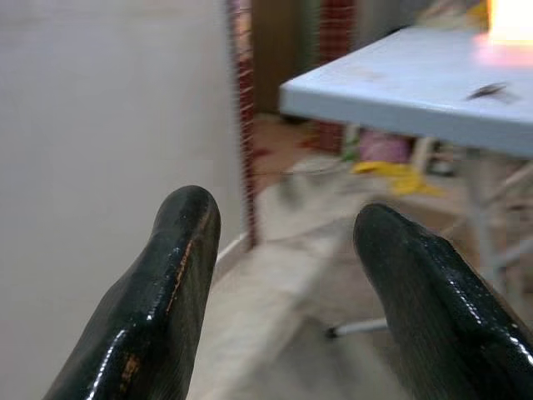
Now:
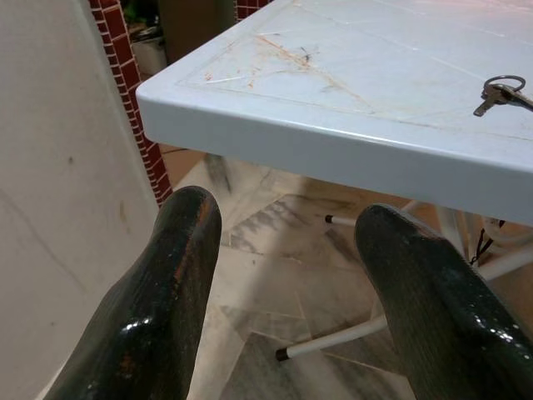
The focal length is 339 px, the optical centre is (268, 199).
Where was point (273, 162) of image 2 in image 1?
[351, 122]
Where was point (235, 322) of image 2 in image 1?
[294, 304]
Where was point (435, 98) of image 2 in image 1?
[446, 93]
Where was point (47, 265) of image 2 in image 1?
hidden
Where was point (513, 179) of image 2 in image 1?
[478, 122]
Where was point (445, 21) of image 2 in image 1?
[469, 63]
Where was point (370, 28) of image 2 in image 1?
[415, 65]
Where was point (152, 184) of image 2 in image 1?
[241, 185]
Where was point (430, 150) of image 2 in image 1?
[436, 109]
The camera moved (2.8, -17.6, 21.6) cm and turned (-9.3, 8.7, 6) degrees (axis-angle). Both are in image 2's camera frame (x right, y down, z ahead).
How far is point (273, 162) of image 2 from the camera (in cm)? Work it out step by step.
In image 1: (351, 122)
Lens distortion: small
Without the rotation = (351, 122) rotated by (9.3, -8.7, -6) degrees = (289, 58)
Disparity in y = 58 - 162 = -104 px
Pixels from centre = 58 - 199 = -141 px
Depth = (focal length × move down - pixels from centre × move ahead) / disparity = (339 × (-17.6) - (-141) × 21.6) / (-104) = (-5966.4 - (-3045.6)) / (-104) = -2920.8 / (-104) = 28.1 cm
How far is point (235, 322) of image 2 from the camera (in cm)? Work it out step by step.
In image 1: (294, 304)
Lens distortion: small
Without the rotation = (294, 304) rotated by (9.3, -8.7, -6) degrees = (250, 245)
Disparity in y = 245 - 322 = -77 px
Pixels from centre = 245 - 199 = 46 px
Depth = (focal length × move down - pixels from centre × move ahead) / disparity = (339 × (-17.6) - 46 × 21.6) / (-77) = (-5966.4 - 993.6) / (-77) = -6960 / (-77) = 90.4 cm
